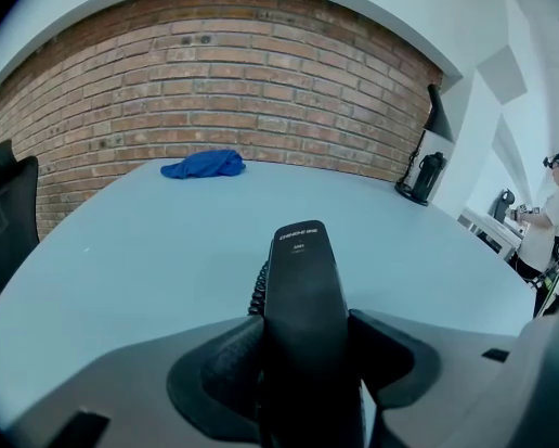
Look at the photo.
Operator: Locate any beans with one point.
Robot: I don't see any beans in this image.
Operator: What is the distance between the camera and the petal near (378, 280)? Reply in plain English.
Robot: This photo doesn't show any petal.
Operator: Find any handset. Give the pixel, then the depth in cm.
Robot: (307, 327), 8.9 centimeters
